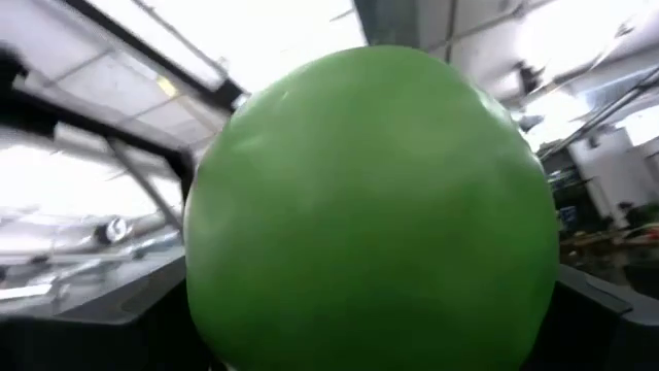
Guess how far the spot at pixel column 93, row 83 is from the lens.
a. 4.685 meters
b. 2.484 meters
b
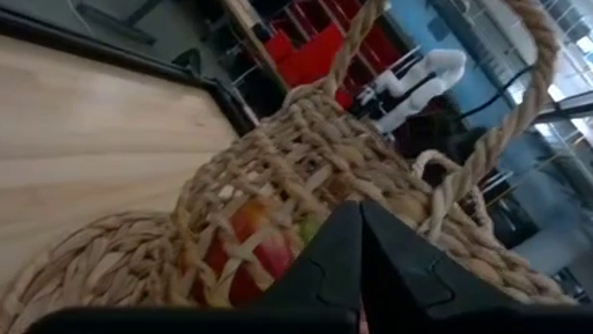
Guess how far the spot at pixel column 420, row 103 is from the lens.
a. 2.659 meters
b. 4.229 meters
a
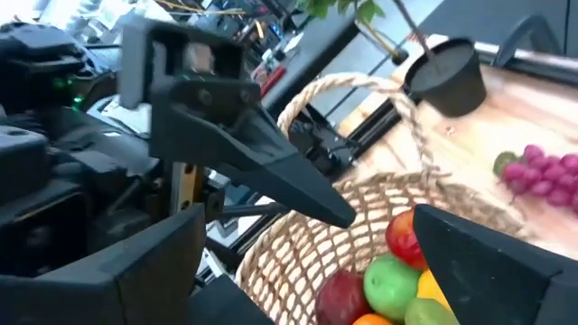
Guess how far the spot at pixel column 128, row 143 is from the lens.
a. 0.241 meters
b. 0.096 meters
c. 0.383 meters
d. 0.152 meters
d
